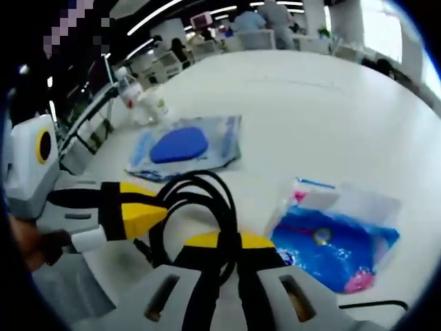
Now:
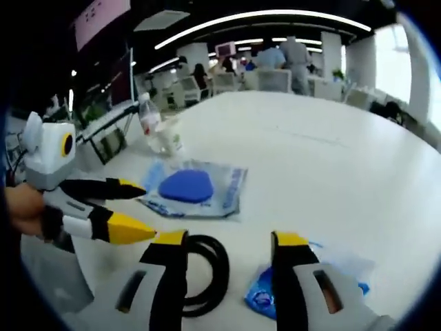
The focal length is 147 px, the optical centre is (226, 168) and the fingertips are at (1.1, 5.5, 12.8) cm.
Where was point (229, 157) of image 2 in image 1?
[221, 110]
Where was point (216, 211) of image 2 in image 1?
[214, 162]
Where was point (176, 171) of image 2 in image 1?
[165, 133]
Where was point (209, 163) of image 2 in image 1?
[200, 118]
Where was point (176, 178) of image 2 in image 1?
[166, 141]
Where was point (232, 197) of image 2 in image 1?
[230, 144]
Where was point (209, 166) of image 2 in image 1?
[200, 121]
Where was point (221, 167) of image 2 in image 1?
[213, 118]
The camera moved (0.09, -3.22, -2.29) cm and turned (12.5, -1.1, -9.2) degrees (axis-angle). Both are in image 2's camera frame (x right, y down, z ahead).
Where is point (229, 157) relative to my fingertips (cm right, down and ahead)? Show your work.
Match in image 1: (221, 110)
Lens distortion: too large to triangulate
Depth by eye ≈ 33.0 cm
Right of the camera = (x - centre x) × depth / focal length = (229 - 226) × 33.0 / 147 = 0.7 cm
Down from the camera = (y - centre y) × depth / focal length = (157 - 168) × 33.0 / 147 = -2.5 cm
Offset = (right, down, depth) - fingertips = (0.7, -2.5, 33.0) - (1.1, 5.5, 12.8) = (-0.4, -8.0, 20.2) cm
If I closed now, would that point be between the fingertips? no
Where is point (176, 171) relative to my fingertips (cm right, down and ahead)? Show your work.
Match in image 1: (165, 133)
Lens distortion: too large to triangulate
Depth by eye ≈ 30.2 cm
Right of the camera ≈ -10.9 cm
Down from the camera ≈ 0.6 cm
Offset = (right, down, depth) - fingertips = (-10.9, 0.6, 30.2) - (1.1, 5.5, 12.8) = (-12.0, -4.9, 17.4) cm
If I closed now, would that point be between the fingertips? no
